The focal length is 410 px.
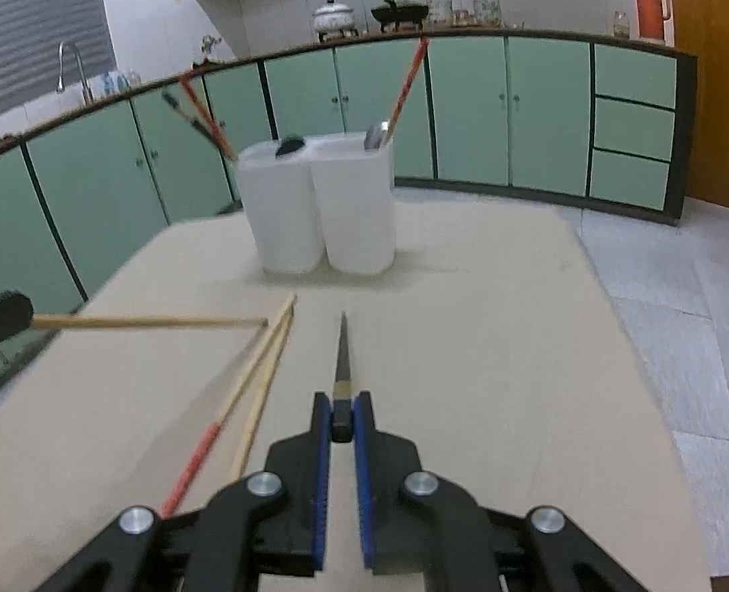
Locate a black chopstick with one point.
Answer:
(342, 351)

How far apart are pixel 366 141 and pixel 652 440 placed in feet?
1.17

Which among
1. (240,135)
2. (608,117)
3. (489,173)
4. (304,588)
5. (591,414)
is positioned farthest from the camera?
(240,135)

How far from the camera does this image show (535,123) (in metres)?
1.56

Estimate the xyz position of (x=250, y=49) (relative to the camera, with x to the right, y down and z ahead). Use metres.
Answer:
(-0.805, -1.807, 2.508)

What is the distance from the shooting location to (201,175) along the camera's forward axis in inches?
70.53

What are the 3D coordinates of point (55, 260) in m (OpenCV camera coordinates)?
(-1.174, -0.145, 1.237)

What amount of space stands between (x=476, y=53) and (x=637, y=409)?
1.72 meters

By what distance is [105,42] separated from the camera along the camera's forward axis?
157.2 centimetres

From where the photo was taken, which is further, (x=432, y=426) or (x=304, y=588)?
(x=432, y=426)

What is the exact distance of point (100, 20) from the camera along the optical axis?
58.71 inches

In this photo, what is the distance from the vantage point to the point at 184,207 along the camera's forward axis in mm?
1739

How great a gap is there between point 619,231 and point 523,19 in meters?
1.24

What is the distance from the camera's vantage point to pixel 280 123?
7.095 ft

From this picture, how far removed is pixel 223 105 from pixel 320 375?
196.8 centimetres

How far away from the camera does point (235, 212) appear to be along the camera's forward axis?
206.7 centimetres

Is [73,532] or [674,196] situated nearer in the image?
[73,532]

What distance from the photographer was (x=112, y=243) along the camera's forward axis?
4.742 ft
